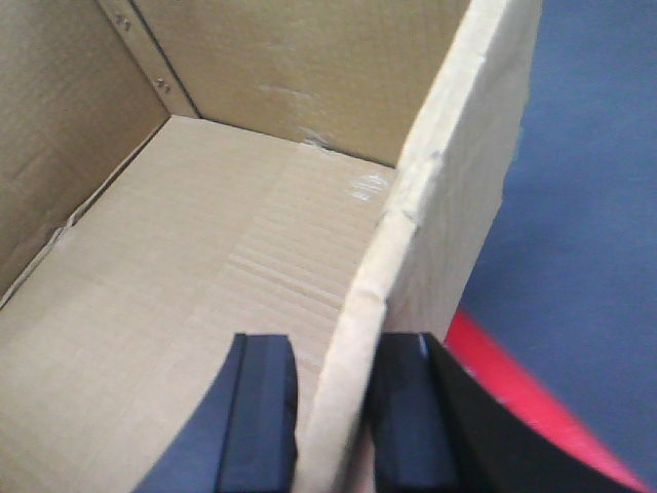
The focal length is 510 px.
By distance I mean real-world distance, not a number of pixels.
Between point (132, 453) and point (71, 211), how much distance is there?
0.19 metres

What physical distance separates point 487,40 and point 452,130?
2.2 centimetres

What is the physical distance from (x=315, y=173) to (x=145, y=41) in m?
0.15

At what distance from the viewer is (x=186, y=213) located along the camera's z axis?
0.37 metres

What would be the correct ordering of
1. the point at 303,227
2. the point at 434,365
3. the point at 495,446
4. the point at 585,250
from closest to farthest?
the point at 495,446
the point at 434,365
the point at 303,227
the point at 585,250

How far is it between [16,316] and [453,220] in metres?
0.33

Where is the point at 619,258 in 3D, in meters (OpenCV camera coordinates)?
(0.265, 0.025, 0.468)

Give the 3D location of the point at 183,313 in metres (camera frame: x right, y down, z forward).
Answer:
(-0.093, 0.054, 0.327)

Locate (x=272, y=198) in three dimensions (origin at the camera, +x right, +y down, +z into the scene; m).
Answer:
(-0.040, -0.023, 0.365)

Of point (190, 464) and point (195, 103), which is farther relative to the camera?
point (195, 103)

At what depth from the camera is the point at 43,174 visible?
363 mm

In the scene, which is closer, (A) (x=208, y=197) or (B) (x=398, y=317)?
(B) (x=398, y=317)

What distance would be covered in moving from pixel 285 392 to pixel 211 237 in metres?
0.28

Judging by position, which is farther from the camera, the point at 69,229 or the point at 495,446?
the point at 69,229

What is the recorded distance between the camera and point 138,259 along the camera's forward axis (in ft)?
1.18

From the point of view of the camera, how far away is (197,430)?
7.8cm

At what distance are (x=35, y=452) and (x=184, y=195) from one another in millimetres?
187

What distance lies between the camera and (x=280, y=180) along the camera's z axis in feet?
1.23

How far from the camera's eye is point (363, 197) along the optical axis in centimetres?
34.8

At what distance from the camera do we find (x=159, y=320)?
32.8 cm

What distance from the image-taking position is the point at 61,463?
0.29 meters

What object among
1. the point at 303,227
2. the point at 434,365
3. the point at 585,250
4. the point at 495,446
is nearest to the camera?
the point at 495,446

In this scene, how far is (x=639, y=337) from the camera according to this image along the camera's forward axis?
424 millimetres
